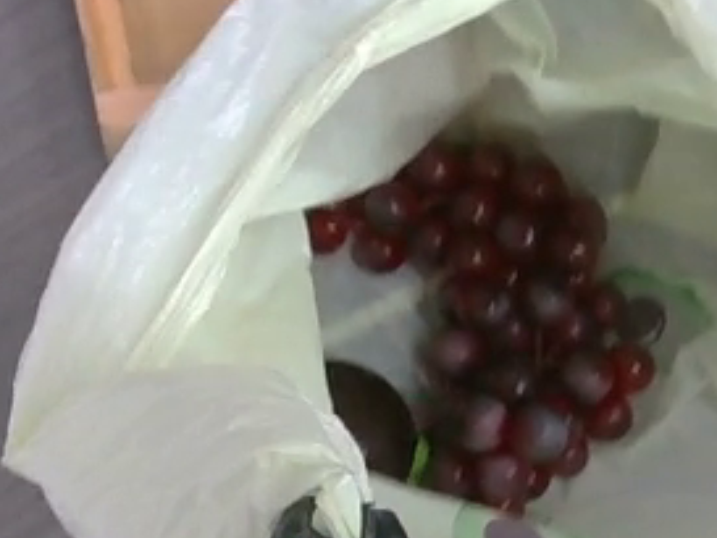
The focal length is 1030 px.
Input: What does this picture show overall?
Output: It shows a look down into an open whitish plastic bag holding a cluster of dark red grapes and a larger dark, rounded object.
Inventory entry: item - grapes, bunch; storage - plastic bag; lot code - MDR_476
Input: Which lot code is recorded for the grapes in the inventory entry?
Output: The recorded lot code for the grapes is MDR_476.
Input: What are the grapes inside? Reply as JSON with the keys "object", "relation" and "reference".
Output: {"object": "grapes", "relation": "in", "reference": "plastic bag"}
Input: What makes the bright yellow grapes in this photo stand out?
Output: The grapes are not bright yellow; they are dark red to purple.
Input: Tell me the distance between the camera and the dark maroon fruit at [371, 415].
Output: 38.0 centimeters
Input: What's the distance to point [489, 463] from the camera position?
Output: 36.4 centimeters
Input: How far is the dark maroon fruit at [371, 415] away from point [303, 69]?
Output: 20.6 centimeters
